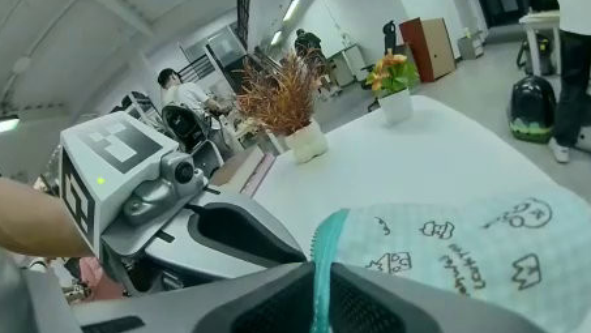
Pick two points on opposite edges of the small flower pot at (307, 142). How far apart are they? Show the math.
Real span ≈ 8.5 cm
Edge pixels: (292, 151), (323, 133)
Apparent span = √((323 - 292)² + (151 - 133)²) = 36 px
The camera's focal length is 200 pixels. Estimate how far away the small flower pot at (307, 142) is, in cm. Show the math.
Distance = focal length × real span / apparent span = 200 × 8.5 / 36 = 47.2 cm
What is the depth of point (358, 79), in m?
3.720
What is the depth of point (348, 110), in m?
3.389
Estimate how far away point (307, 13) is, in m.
3.997
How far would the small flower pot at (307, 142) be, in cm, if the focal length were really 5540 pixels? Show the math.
Distance = focal length × real span / apparent span = 5540 × 8.5 / 36 = 1308.1 cm
